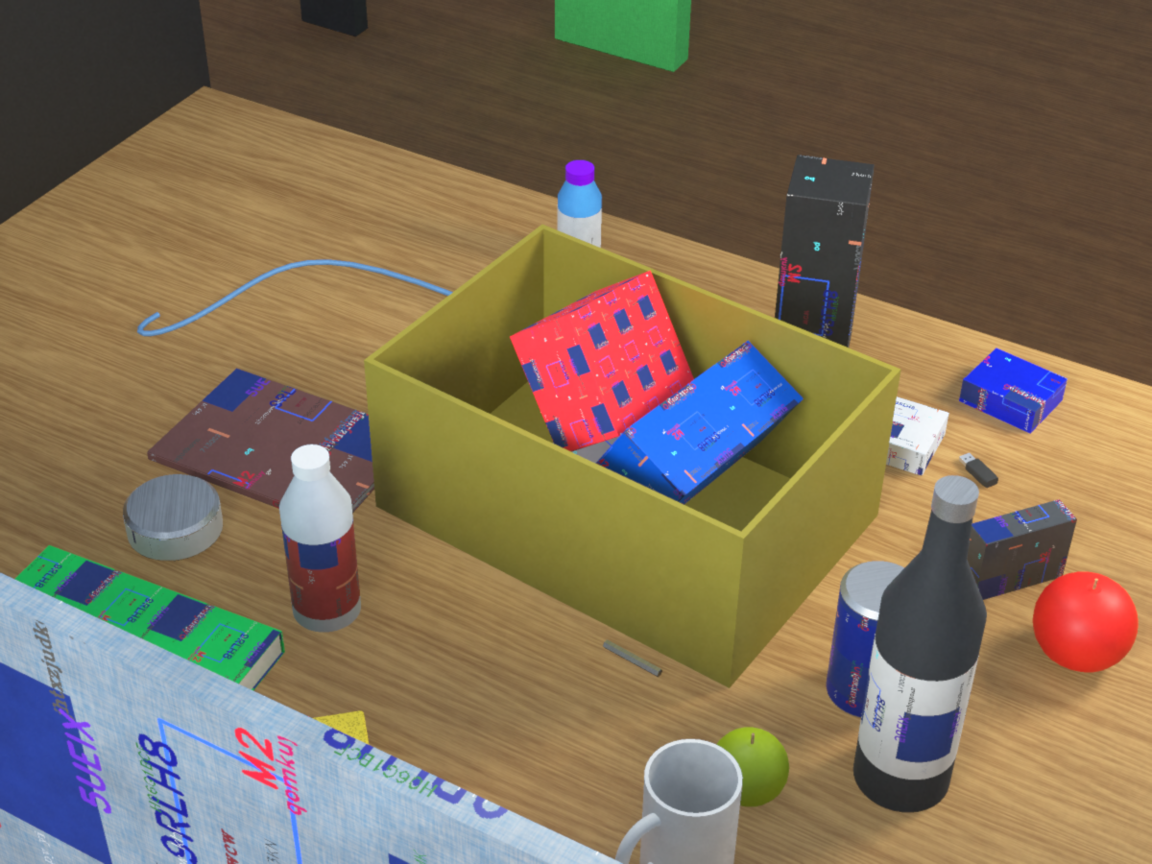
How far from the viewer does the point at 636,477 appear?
1.49 m

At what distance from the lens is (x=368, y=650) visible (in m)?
1.52

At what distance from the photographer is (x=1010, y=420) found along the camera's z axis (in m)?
1.76

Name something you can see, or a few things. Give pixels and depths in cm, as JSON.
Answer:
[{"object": "box", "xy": [603, 362], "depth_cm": 151.0}]

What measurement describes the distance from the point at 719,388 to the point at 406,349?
10.89 inches

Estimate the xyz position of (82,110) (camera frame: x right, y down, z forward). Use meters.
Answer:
(-0.564, -0.367, 2.068)

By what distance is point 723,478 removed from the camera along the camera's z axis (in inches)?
66.61

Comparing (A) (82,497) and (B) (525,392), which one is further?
(B) (525,392)

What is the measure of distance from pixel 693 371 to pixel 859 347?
24.4 centimetres

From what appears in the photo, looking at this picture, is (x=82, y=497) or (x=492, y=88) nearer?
(x=82, y=497)

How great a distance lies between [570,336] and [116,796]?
0.52 metres

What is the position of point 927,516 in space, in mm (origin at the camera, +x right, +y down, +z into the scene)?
(322, 78, 1659)

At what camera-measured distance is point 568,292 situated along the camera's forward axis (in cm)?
173.6

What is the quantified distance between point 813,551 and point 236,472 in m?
0.54

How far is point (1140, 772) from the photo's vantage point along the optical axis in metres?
1.43

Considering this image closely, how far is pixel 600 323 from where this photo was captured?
1.52 meters

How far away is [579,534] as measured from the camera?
1505mm

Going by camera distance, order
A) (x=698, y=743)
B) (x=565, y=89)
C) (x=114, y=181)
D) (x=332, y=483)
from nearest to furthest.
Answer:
(x=698, y=743), (x=332, y=483), (x=114, y=181), (x=565, y=89)
